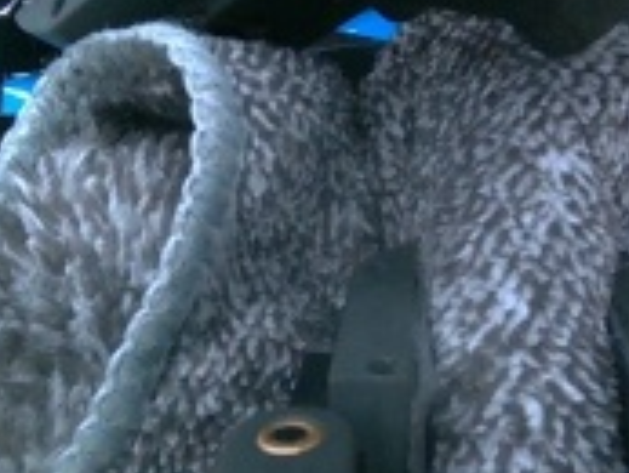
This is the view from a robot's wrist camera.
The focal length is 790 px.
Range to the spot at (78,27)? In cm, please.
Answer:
approx. 8.9 cm
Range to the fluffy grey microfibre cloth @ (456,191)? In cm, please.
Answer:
approx. 8.0 cm
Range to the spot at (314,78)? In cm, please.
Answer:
approx. 8.5 cm
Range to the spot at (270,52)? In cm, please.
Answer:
approx. 8.6 cm
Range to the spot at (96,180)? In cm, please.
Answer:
approx. 8.7 cm
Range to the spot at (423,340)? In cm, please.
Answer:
approx. 7.2 cm
